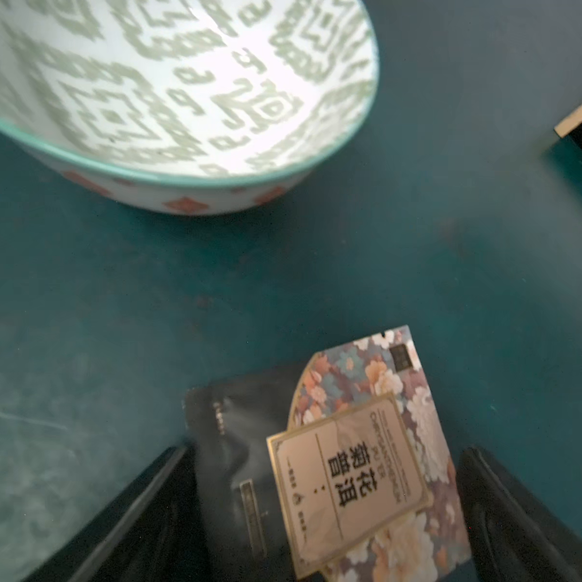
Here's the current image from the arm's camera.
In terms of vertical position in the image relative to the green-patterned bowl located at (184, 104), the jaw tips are further down.
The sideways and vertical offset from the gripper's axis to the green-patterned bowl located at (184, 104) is 5.7 centimetres to the left and 9.0 centimetres up.
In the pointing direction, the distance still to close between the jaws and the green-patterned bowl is 8.9 centimetres.
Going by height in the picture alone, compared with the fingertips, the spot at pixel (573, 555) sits lower.
